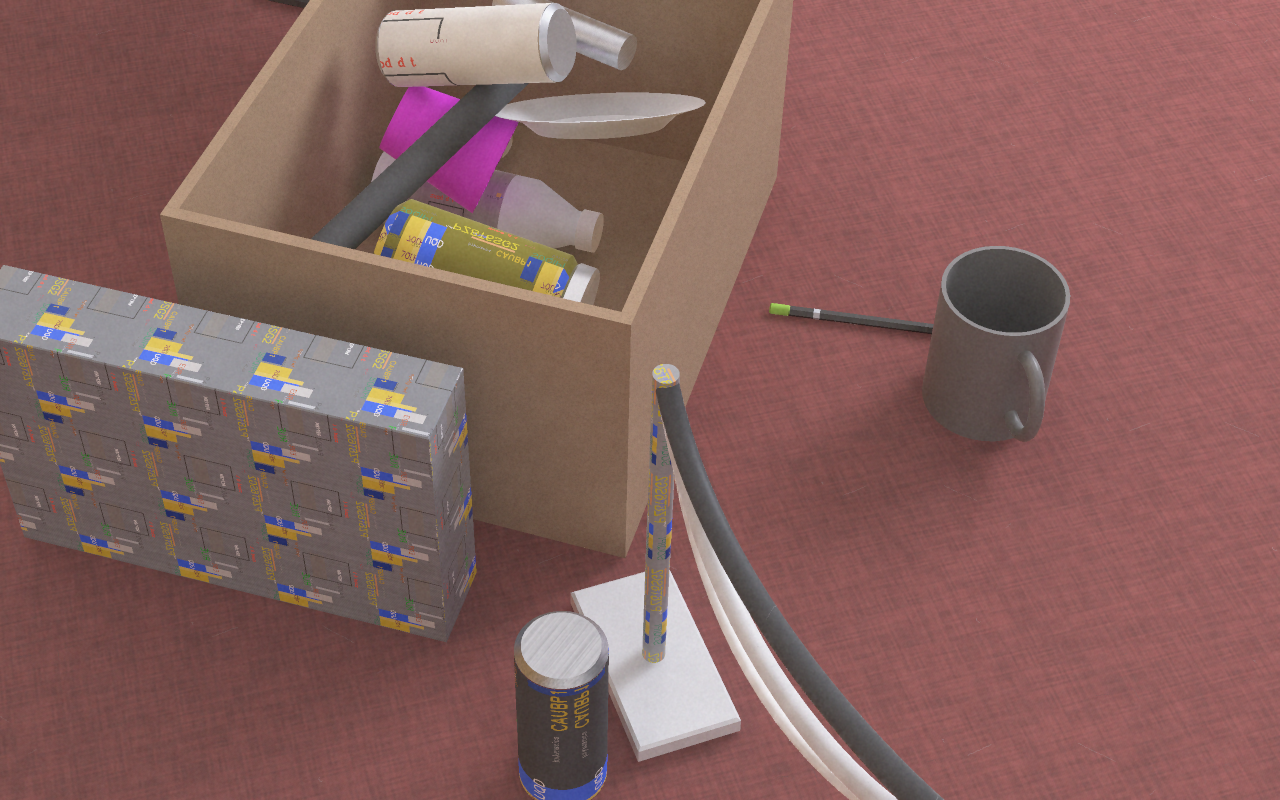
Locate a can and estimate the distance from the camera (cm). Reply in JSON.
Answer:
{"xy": [476, 45], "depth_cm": 135.9}

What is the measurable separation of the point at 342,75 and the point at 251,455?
0.36m

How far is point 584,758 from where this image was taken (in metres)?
1.16

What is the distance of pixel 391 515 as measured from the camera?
1194mm

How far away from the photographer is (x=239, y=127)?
128.1 cm

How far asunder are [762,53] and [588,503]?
34.0cm

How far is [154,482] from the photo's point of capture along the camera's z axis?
1238mm

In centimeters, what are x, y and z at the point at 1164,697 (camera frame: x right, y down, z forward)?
(33.0, 18.7, 126.0)

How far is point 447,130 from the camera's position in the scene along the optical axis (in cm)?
137.2

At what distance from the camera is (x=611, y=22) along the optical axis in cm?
151.3

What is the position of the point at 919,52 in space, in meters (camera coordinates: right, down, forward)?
(0.236, -0.294, 1.696)

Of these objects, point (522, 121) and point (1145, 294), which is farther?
point (1145, 294)

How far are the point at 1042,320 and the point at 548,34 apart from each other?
396mm

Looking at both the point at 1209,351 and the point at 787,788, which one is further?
the point at 1209,351

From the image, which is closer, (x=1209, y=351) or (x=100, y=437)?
(x=100, y=437)

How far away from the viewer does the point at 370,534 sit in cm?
121.4

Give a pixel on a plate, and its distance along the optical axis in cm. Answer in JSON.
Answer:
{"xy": [599, 111], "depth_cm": 148.4}

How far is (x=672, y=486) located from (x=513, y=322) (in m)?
0.15

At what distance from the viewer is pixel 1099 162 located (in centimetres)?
160.5
